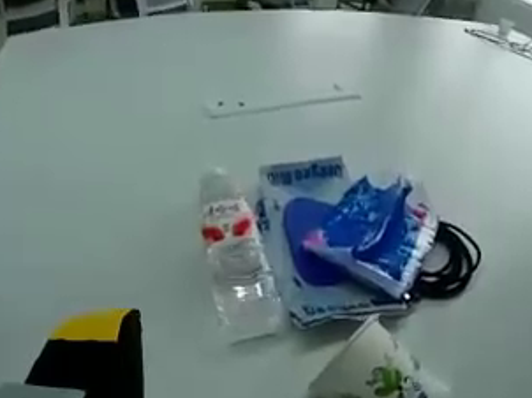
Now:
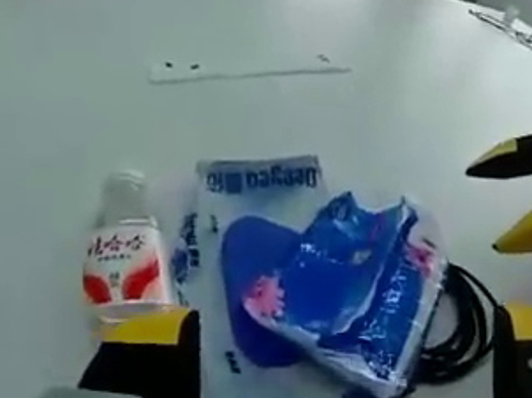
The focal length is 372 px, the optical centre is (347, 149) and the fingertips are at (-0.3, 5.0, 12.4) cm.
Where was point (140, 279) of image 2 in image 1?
[242, 226]
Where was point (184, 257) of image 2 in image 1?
[259, 225]
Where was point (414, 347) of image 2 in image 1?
[415, 268]
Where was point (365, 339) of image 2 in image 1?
[381, 262]
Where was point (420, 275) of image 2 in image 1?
[417, 226]
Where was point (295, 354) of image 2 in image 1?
[337, 276]
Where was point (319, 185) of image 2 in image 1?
[344, 176]
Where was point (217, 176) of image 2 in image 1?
[274, 175]
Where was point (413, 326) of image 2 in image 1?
[412, 255]
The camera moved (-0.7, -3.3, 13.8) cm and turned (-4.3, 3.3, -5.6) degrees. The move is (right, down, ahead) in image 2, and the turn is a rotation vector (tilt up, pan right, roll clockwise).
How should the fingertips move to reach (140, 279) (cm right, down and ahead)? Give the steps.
In image 1: (242, 226)
Lens distortion: too large to triangulate
Depth ~ 15.6 cm
Right of the camera ~ -10.3 cm
Down from the camera ~ 6.4 cm
Offset = (right, down, depth) - fingertips = (-10.3, 6.4, 15.6) - (-0.3, 5.0, 12.4) = (-10.0, 1.4, 3.2) cm
Would closing now pinch that exact spot? no
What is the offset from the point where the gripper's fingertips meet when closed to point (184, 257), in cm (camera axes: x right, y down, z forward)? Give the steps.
In image 1: (259, 225)
Lens distortion: too large to triangulate
Depth ~ 22.4 cm
Right of the camera ~ -10.9 cm
Down from the camera ~ 7.2 cm
Offset = (right, down, depth) - fingertips = (-10.9, 7.2, 22.4) - (-0.3, 5.0, 12.4) = (-10.6, 2.2, 10.0) cm
Would closing now pinch that exact spot? no
